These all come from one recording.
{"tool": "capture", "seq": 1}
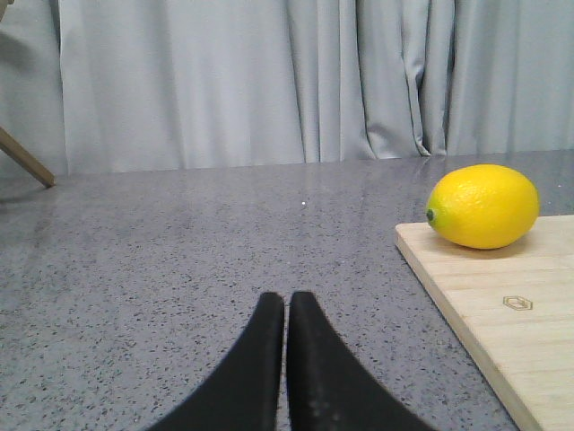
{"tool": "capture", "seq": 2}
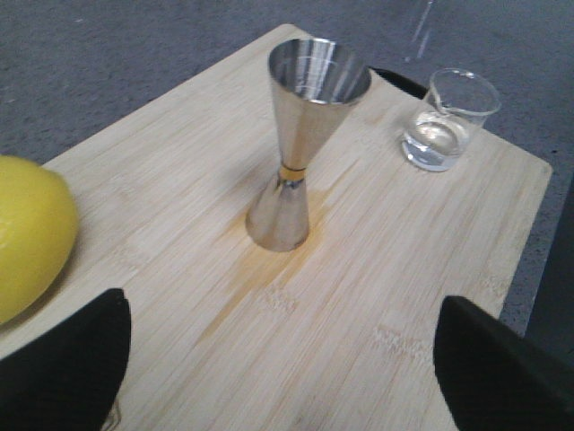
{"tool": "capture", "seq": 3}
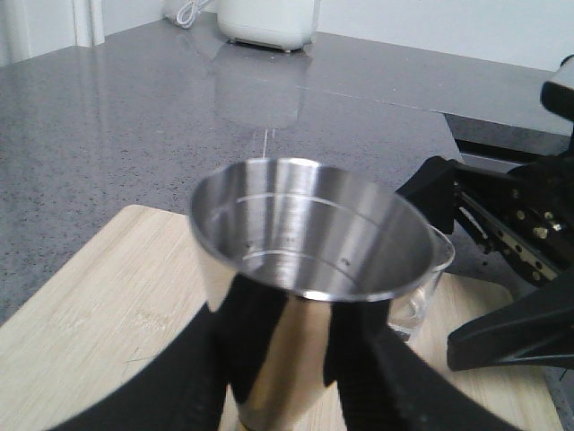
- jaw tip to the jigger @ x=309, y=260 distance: 2.0 centimeters
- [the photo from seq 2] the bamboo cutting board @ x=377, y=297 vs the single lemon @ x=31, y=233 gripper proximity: The single lemon
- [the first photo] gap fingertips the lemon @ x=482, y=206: 24.3 centimeters
